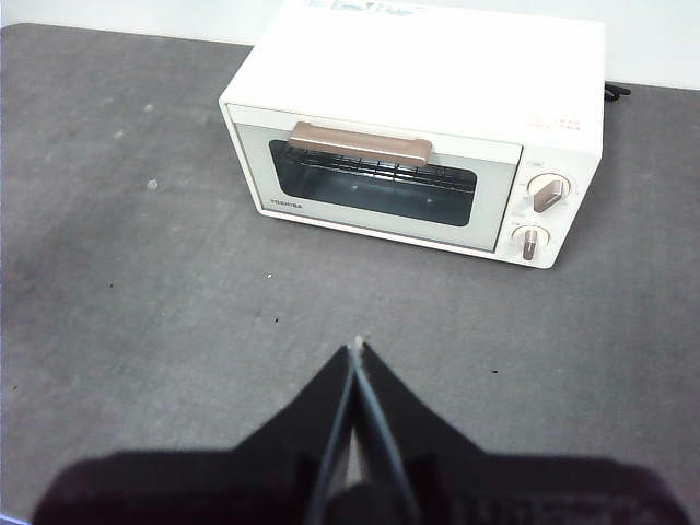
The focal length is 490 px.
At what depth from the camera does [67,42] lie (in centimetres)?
90.8

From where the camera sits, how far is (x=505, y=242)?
1.766ft

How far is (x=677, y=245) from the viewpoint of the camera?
0.604 meters

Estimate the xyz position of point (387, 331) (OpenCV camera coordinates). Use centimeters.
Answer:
(3.3, 8.0, 55.4)

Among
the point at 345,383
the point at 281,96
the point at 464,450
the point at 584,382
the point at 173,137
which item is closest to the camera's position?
the point at 464,450

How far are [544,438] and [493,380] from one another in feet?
0.233

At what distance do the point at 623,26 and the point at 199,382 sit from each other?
0.749 meters

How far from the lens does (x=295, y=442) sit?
0.081 metres

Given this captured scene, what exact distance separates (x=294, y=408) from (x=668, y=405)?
52.9 cm

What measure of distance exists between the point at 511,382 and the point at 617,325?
5.56 inches

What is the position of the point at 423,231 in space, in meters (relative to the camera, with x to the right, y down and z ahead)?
(0.075, -0.034, 0.569)

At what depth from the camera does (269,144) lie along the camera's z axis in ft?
1.696

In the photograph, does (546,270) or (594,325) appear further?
(546,270)

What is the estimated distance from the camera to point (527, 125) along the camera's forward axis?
43.6 cm

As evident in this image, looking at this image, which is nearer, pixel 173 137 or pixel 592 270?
pixel 592 270

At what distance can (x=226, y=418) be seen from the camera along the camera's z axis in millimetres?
506

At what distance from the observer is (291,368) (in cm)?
53.3

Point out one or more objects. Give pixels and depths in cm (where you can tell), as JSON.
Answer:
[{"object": "black cable", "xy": [618, 93]}, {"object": "oven", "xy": [427, 141], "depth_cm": 45.3}]
